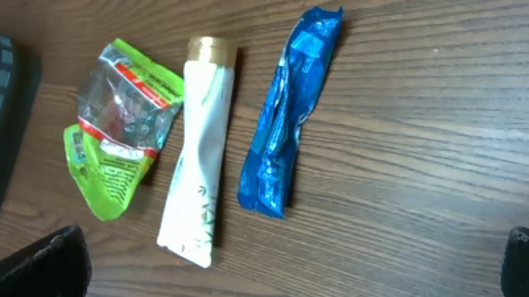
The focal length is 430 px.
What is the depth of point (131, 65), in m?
0.472
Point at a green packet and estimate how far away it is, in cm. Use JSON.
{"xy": [131, 93], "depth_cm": 45.9}
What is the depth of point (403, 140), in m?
0.351
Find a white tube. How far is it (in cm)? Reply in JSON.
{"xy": [186, 229], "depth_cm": 39.9}
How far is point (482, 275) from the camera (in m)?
0.307
